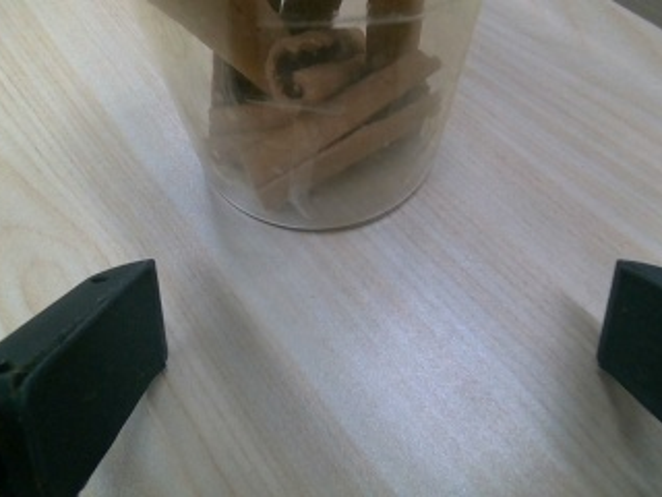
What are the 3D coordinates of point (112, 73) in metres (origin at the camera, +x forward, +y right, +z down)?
(0.137, -0.066, -0.053)

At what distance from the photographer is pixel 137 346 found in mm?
75

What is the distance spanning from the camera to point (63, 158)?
12.2 cm

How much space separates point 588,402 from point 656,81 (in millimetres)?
101

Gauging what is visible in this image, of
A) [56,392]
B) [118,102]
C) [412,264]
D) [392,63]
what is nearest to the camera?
[56,392]

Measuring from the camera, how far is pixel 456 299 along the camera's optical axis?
0.333ft

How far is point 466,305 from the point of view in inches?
3.97

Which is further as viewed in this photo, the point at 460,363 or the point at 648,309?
the point at 460,363

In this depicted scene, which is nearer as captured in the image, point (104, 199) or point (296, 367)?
point (296, 367)

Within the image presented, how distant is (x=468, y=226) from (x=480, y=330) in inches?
1.03

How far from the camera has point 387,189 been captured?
4.19 inches

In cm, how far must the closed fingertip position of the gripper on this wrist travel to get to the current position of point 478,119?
5.5

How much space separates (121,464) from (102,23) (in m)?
0.134

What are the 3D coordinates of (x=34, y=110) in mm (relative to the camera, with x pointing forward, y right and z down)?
(130, -85, -40)

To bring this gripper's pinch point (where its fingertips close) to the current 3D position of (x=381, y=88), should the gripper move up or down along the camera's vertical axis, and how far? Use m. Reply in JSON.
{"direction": "up", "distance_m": 0.036}

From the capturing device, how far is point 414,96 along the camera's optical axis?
0.089 m

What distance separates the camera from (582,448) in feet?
0.285

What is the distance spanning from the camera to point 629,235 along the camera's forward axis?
0.108m

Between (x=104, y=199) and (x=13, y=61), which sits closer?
(x=104, y=199)

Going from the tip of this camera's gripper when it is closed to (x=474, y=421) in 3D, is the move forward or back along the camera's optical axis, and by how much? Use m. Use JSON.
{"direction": "back", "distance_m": 0.022}

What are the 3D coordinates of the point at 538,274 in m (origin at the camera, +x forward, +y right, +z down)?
(0.104, 0.049, 0.006)

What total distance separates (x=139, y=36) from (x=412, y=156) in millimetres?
101

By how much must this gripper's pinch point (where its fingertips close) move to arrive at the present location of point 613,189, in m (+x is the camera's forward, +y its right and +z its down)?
(0.002, 0.062, -0.022)

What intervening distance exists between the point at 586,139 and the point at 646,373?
2.86 inches

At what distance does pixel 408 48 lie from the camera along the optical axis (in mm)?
80

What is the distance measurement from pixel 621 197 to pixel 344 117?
78 mm

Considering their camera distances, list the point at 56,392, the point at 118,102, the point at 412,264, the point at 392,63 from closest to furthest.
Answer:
the point at 56,392 → the point at 392,63 → the point at 412,264 → the point at 118,102
